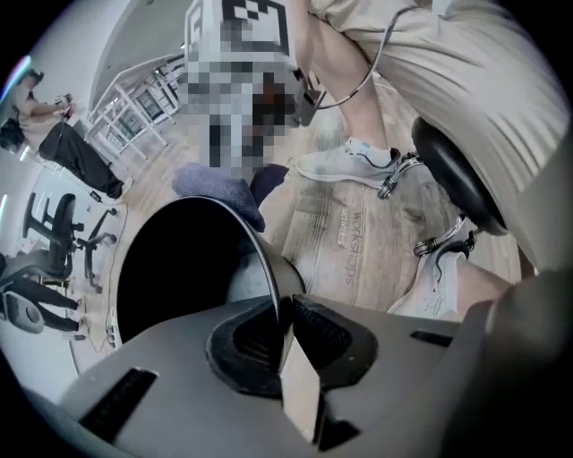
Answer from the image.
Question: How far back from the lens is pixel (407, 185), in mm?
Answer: ~345 millimeters

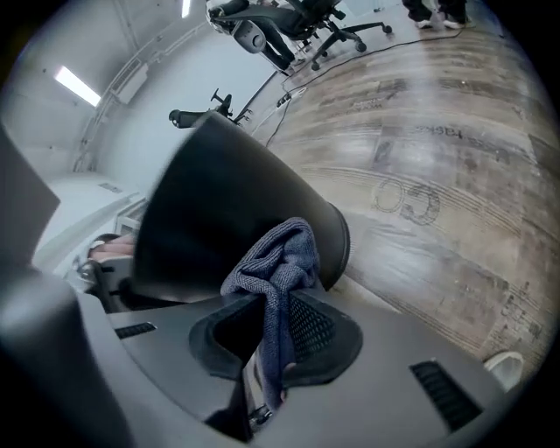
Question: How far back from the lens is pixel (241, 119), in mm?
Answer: ~1856 millimeters

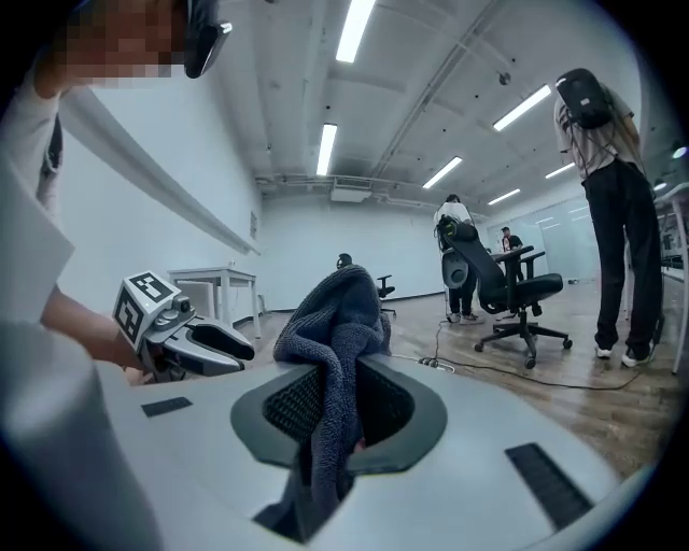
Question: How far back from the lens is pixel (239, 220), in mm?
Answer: ~2468 millimeters

